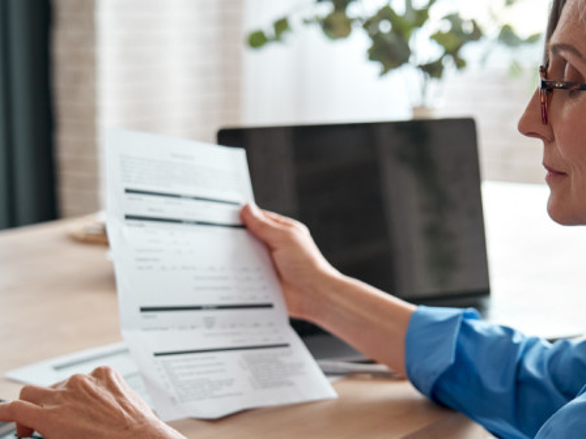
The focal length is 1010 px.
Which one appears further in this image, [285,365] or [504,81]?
[504,81]

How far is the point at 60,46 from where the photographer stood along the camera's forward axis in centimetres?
352

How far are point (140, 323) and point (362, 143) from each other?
549 millimetres

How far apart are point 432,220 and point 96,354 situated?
565 millimetres

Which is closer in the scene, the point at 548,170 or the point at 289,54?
the point at 548,170

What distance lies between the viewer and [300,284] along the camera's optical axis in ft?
4.32

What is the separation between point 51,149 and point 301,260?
8.25ft

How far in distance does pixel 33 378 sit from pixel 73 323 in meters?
0.23

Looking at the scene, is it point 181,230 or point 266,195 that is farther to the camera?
point 266,195

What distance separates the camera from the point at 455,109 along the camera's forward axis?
3684mm

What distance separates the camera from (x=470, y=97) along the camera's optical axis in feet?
12.0

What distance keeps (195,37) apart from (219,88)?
233 millimetres

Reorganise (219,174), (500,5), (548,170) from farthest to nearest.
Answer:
(500,5)
(219,174)
(548,170)

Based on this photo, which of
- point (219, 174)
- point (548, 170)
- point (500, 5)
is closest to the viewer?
point (548, 170)

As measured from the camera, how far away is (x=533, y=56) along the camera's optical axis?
343cm

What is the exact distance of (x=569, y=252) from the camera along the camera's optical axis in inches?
76.9

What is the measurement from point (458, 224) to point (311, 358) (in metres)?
0.46

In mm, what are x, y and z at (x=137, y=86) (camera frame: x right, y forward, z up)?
(-553, 3639, 475)

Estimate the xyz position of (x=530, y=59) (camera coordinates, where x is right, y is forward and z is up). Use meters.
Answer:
(0.82, 3.44, 0.55)

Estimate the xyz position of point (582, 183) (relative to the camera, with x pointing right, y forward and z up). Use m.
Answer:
(0.29, 0.98, 0.04)

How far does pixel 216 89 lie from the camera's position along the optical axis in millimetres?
3964

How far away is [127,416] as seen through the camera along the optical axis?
3.21ft

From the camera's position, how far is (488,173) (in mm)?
3696
